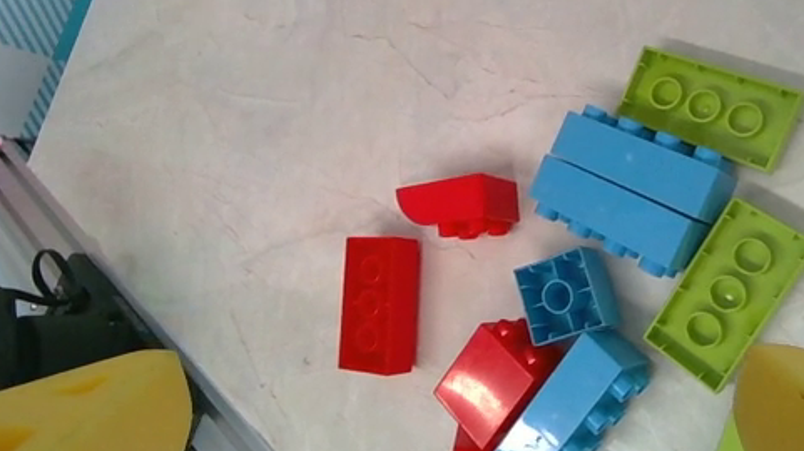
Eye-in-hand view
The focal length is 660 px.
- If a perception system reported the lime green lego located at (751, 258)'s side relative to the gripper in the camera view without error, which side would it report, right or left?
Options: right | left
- right
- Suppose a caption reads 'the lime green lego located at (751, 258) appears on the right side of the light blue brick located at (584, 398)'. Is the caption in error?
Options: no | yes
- no
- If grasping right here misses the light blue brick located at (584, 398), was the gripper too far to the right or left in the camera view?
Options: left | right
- left
